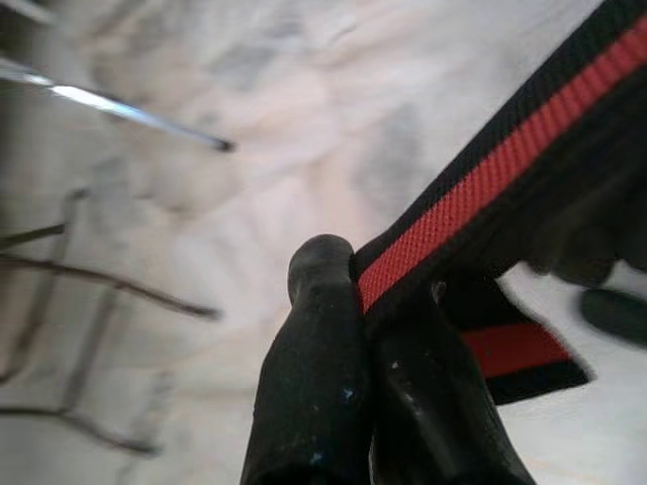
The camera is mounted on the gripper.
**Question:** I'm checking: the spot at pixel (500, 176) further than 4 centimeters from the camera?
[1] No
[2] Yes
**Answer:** [2]

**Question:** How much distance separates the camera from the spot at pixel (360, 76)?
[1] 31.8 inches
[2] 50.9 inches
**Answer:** [1]

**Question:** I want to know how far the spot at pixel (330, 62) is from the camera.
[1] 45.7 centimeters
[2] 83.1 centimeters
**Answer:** [2]

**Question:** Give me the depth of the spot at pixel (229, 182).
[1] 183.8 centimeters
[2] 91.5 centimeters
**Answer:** [2]

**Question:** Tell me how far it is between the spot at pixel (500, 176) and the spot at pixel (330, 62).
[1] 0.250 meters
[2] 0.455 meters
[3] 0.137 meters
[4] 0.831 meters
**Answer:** [4]

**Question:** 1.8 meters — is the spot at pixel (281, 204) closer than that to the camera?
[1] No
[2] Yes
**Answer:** [2]

